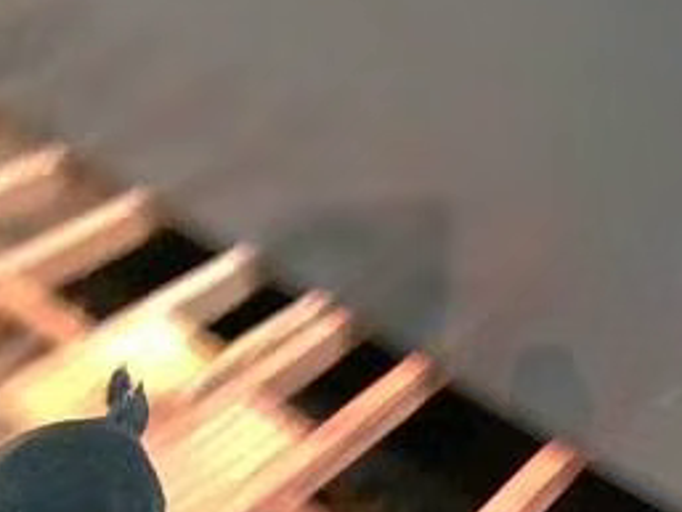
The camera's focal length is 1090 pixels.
### What's the distance from my viewpoint to pixel 282,372?
293 mm

### What's the range from the camera to pixel 471,240?
285 mm

### Order pixel 659,367 and pixel 391,372 by distance to the camera: which is closest?
pixel 659,367

